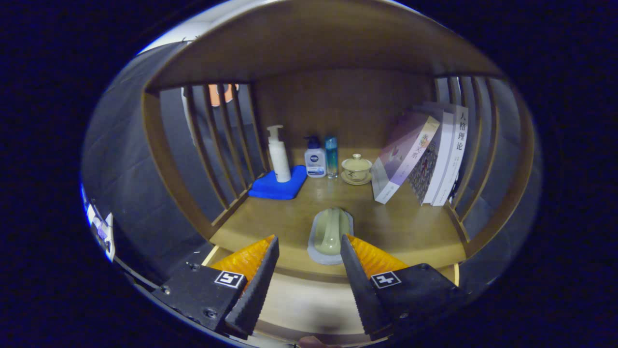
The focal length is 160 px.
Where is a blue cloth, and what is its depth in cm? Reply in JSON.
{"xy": [269, 189], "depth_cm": 40.0}
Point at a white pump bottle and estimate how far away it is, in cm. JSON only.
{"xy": [275, 144], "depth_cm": 40.0}
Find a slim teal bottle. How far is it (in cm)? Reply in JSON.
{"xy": [331, 140], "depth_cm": 39.6}
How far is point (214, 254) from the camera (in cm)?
23.0
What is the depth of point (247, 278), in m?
0.068
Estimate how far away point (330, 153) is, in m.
0.420
